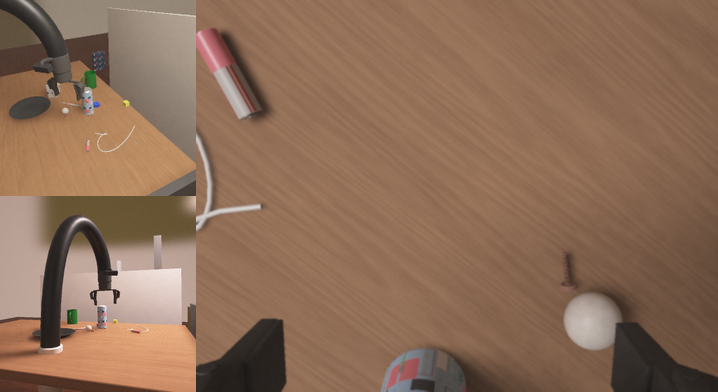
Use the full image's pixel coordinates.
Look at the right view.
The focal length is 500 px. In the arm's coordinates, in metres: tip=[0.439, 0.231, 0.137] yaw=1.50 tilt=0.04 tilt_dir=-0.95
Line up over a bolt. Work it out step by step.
Bolt: at (567, 281)
Going straight down, the gripper lands at: (459, 224)
Error right in the image ≈ 0.068 m
Error up in the image ≈ -0.033 m
Image right, in the arm's axes = (cos(yaw), sin(yaw)) = (cos(1.50), sin(1.50)) = (0.071, 0.997)
Image up, in the arm's axes = (-sin(yaw), cos(yaw)) = (-0.997, 0.071)
Move = error right * image right + error up * image up = 0.068 * (0.071, 0.997) + (-0.033) * (-0.997, 0.071) = (0.038, 0.065) m
New position = tip + move = (0.439, 0.231) + (0.038, 0.065) = (0.477, 0.296) m
Distance to move = sqrt(0.038^2 + 0.065^2) = 0.075 m
Lined up before the move (within 0.02 m)? 0.075 >= 0.02, so no
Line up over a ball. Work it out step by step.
Ball: at (592, 320)
Going straight down, the gripper lands at: (459, 224)
Error right in the image ≈ 0.076 m
Error up in the image ≈ -0.046 m
Image right, in the arm's axes = (cos(yaw), sin(yaw)) = (cos(1.50), sin(1.50)) = (0.071, 0.997)
Image up, in the arm's axes = (-sin(yaw), cos(yaw)) = (-0.997, 0.071)
Move = error right * image right + error up * image up = 0.076 * (0.071, 0.997) + (-0.046) * (-0.997, 0.071) = (0.051, 0.073) m
New position = tip + move = (0.439, 0.231) + (0.051, 0.073) = (0.490, 0.304) m
Distance to move = sqrt(0.051^2 + 0.073^2) = 0.089 m
Lined up before the move (within 0.02 m)? 0.089 >= 0.02, so no
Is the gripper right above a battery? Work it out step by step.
Battery: at (227, 74)
Going straight down, the gripper lands at: (459, 224)
Error right in the image ≈ -0.129 m
Error up in the image ≈ 0.087 m
Image right, in the arm's axes = (cos(yaw), sin(yaw)) = (cos(1.50), sin(1.50)) = (0.071, 0.997)
Image up, in the arm's axes = (-sin(yaw), cos(yaw)) = (-0.997, 0.071)
Move = error right * image right + error up * image up = -0.129 * (0.071, 0.997) + 0.087 * (-0.997, 0.071) = (-0.096, -0.122) m
New position = tip + move = (0.439, 0.231) + (-0.096, -0.122) = (0.343, 0.109) m
Distance to move = sqrt((-0.096)^2 + (-0.122)^2) = 0.155 m
Lined up (within 0.02 m)? 0.155 >= 0.02, so no
